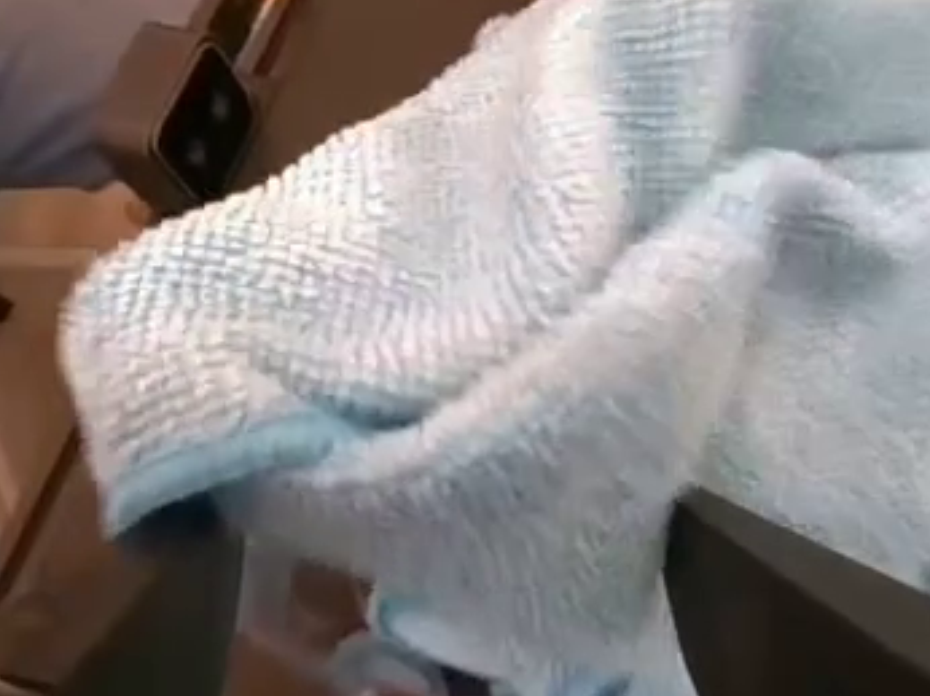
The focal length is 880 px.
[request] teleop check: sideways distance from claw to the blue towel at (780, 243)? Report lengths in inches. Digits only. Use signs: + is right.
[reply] 1.5
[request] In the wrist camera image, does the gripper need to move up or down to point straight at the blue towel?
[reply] up
